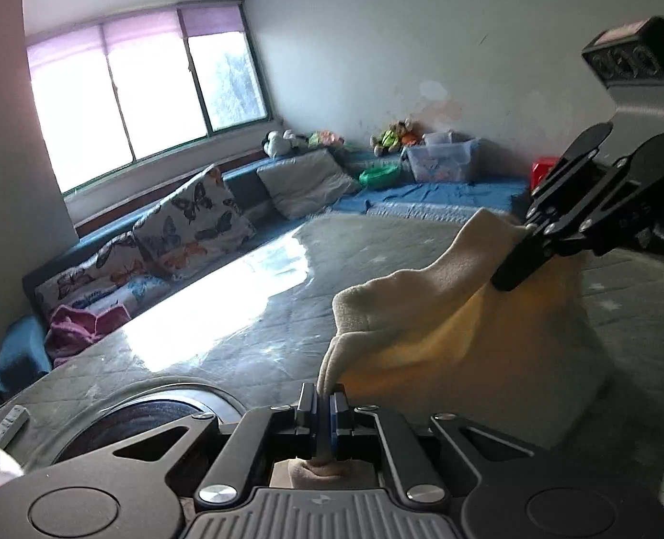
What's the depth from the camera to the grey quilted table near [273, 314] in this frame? 44.9 cm.
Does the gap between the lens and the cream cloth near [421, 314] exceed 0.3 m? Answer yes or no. No.
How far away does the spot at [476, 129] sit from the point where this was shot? 206.0 cm.
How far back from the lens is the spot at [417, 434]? 9.0 cm.
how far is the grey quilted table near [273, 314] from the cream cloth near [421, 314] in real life 29.9 cm.
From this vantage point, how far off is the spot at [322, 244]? 64.2 cm.
